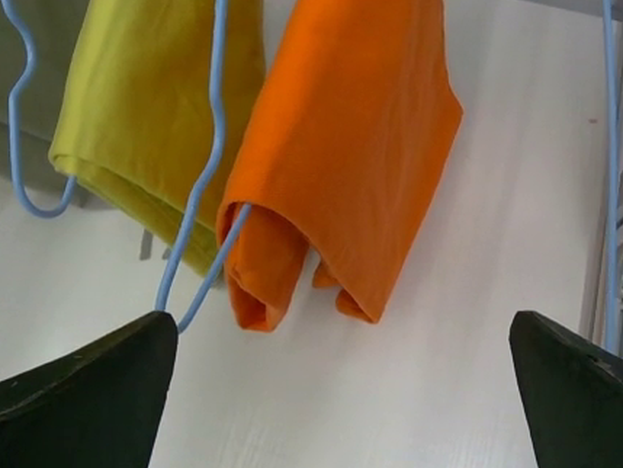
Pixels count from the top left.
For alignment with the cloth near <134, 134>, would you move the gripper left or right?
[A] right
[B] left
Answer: B
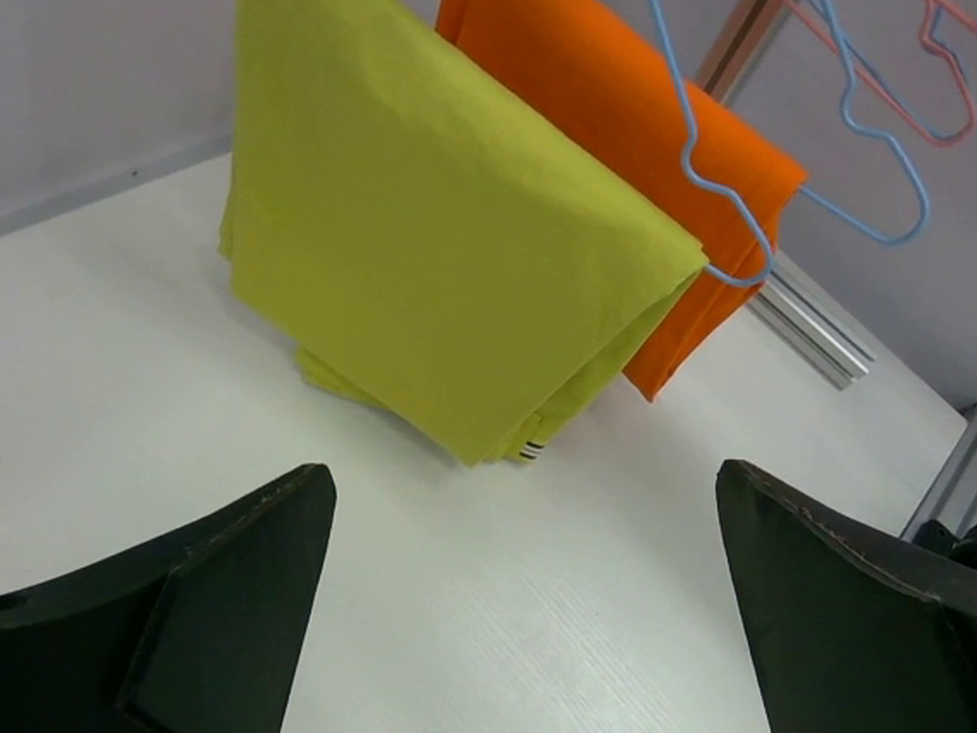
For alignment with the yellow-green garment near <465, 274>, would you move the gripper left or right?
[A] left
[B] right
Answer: A
